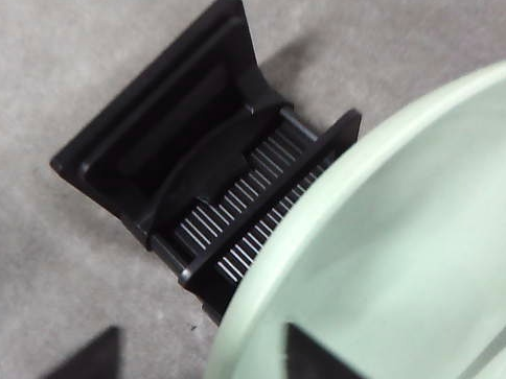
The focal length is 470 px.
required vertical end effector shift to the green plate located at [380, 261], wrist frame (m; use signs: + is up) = +0.008
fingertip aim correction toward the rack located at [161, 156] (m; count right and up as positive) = -0.020, +0.019
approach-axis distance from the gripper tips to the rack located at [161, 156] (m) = 0.136
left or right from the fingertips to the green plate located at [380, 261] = right
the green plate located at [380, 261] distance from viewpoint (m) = 0.150
